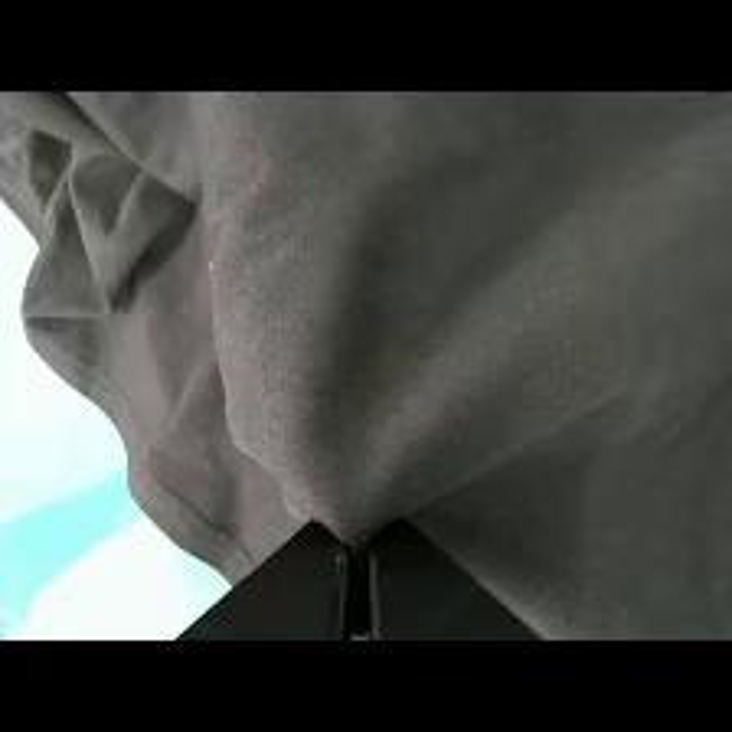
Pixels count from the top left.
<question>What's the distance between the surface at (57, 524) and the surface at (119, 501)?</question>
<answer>67 mm.</answer>
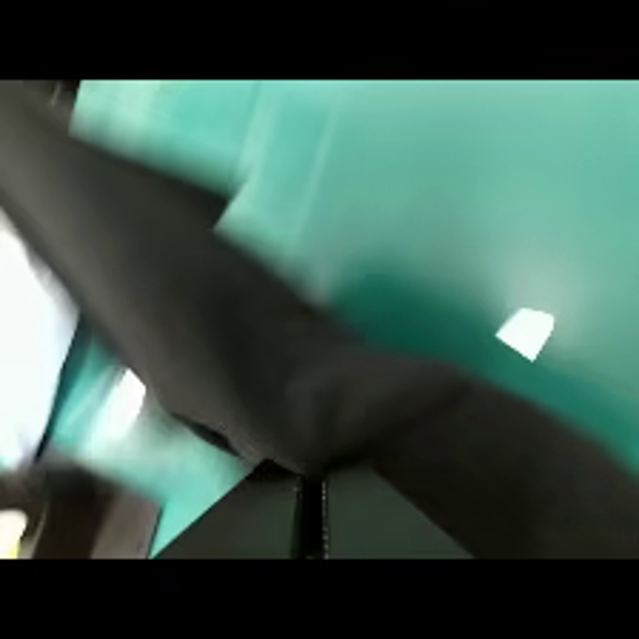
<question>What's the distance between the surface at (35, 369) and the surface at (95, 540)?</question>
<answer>236 mm.</answer>
